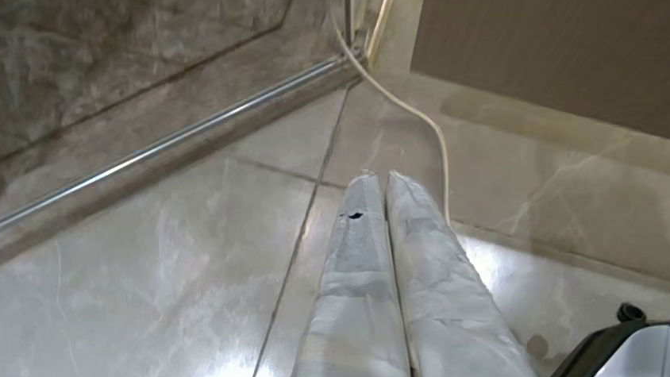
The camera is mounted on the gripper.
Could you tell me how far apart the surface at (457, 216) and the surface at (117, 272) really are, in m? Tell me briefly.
Close to 0.433 m.
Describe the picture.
Two gripper fingers wrapped in worn whitish material point down at a glossy tiled floor, with a pale cord, a shiny metal rail, a brown panel and part of a black and grey object around them.
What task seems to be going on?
The gripper seems to be reaching toward a pale cord on the floor, though the exact task isn't clear.
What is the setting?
It is an indoor area with a shiny, greyish tiled floor.
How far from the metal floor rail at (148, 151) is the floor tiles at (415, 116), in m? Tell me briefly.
approx 0.349 m
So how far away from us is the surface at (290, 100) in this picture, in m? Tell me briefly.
That's 0.679 m.
